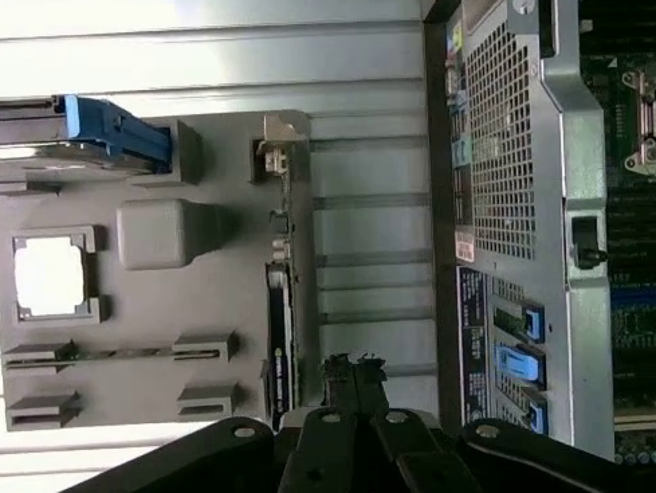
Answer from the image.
From the viewpoint of this photo, the gpu seen at x=277, y=300 is 0.287 meters away.
The Euclidean distance from pixel x=633, y=392 to the gpu seen at x=277, y=300 measures 0.254 meters.
Measured from the camera, pixel x=226, y=349 is 0.340 meters away.
